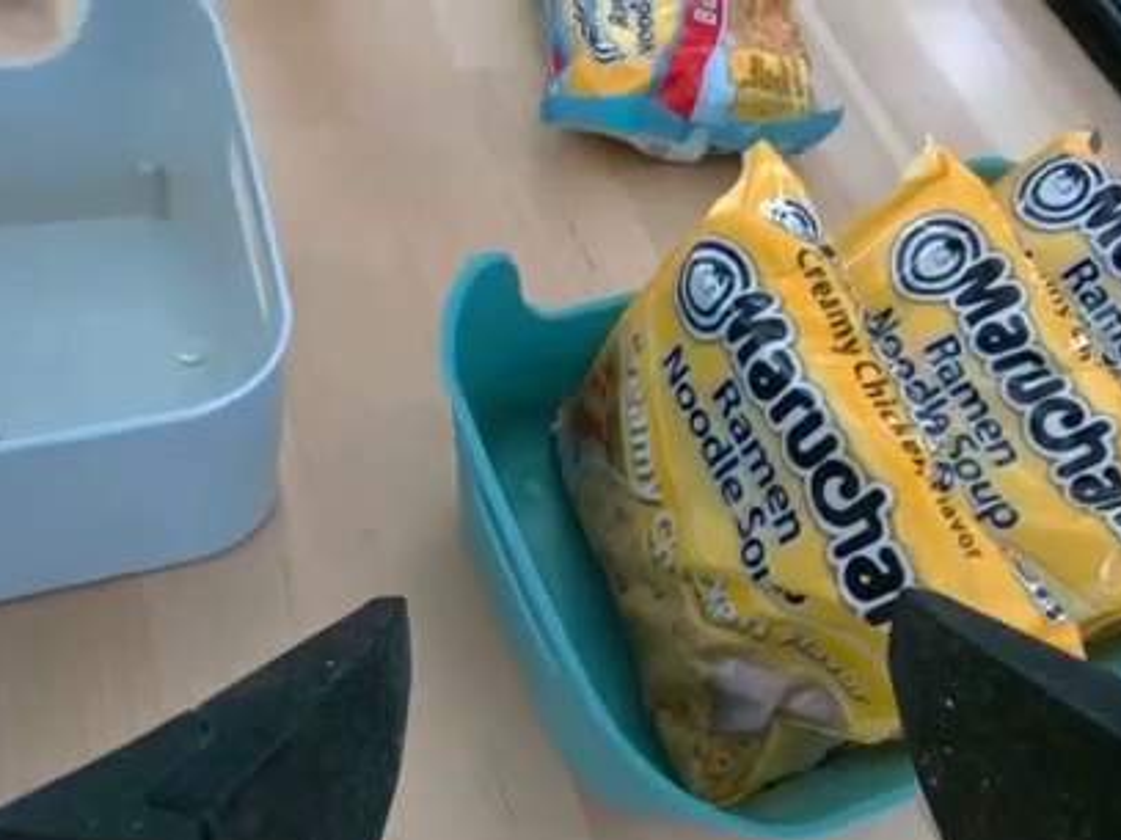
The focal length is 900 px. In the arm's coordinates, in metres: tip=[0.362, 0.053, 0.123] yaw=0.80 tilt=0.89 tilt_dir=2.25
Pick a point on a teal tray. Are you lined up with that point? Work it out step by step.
Teal tray: at (535, 593)
Going straight down, the gripper lands at: (528, 835)
Gap right in the picture ~ -0.007 m
Gap up in the picture ~ 0.033 m
Picture right, in the arm's axes = (cos(yaw), sin(yaw)) = (cos(0.80), sin(0.80)) = (0.697, 0.717)
Picture up, in the arm's axes = (-sin(yaw), cos(yaw)) = (-0.717, 0.697)
Move = gap right * picture right + gap up * picture up = -0.007 * (0.697, 0.717) + 0.033 * (-0.717, 0.697) = (-0.029, 0.018) m
Target = tip + move = (0.362, 0.053) + (-0.029, 0.018) = (0.333, 0.071) m
Length of the move = sqrt((-0.029)**2 + 0.018**2) = 0.034 m
Lined up (within 0.02 m)? 0.034 >= 0.02, so no
